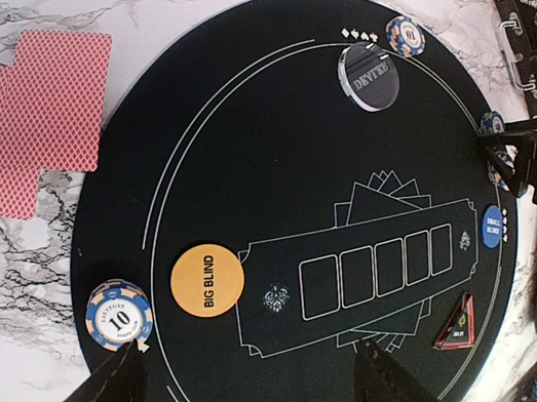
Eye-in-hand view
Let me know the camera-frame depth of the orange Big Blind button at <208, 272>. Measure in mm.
About 218 millimetres.

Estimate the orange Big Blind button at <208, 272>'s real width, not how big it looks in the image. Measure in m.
About 0.05 metres.

